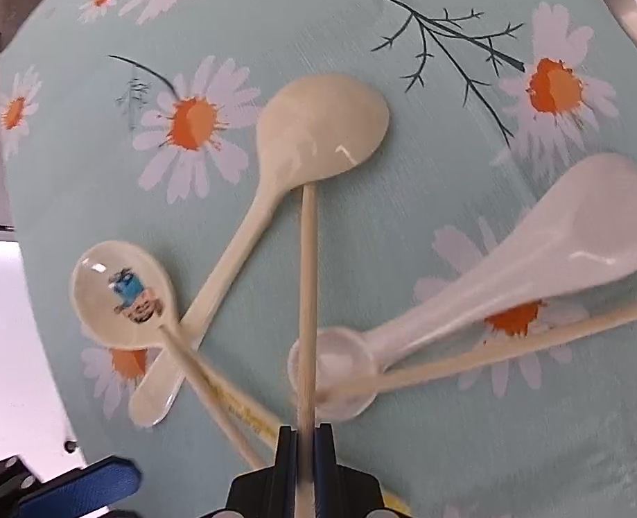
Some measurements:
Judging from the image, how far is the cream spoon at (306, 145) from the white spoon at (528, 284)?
~0.079 m
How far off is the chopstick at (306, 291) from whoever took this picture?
0.133 m.
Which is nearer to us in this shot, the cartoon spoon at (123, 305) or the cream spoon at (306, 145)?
Looks like the cream spoon.
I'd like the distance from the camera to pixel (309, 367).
Roughly 0.124 m from the viewpoint.
